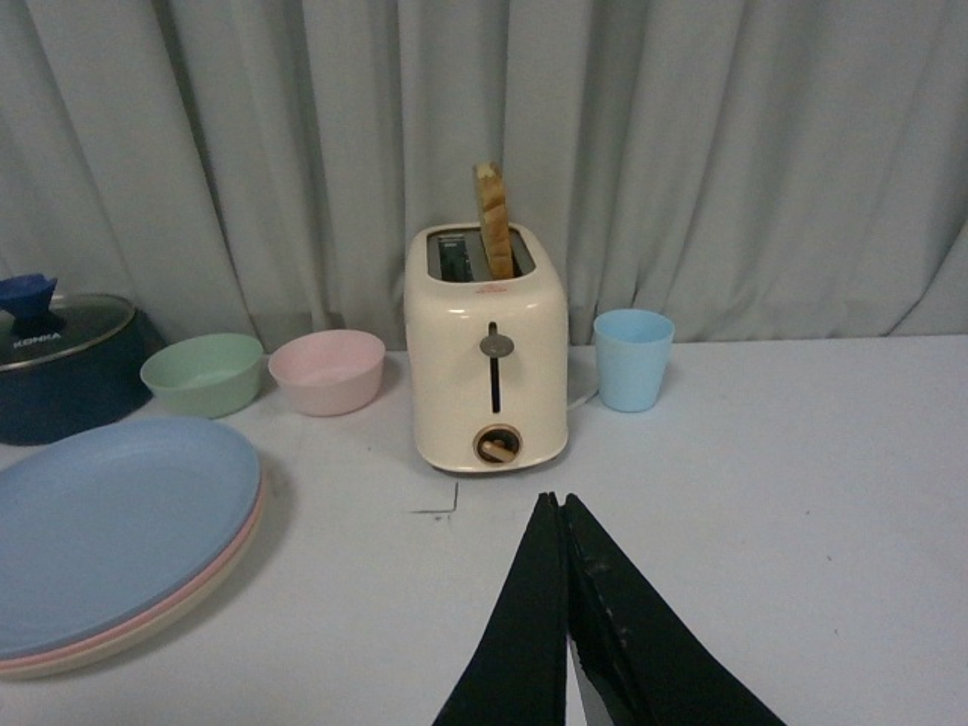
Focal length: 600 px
Need depth of the blue plate from the camera. Use centimeters. No need to be exact. Digits only. 48
How wide do my fingers need to spread to hold the light blue cup (centimeters)? No need to be exact. Digits only. 7
Compute the real length of the light blue cup. Use centimeters. No need to be exact. Digits only. 10
Tell me how wide the pink bowl is. Use centimeters. No need to be exact. Digits only. 11
I'm wondering whether the toaster is less wide than 20 centimetres. Reply YES or NO. YES
How long is it, the toaster (centimeters)? No need to be exact. Digits only. 20
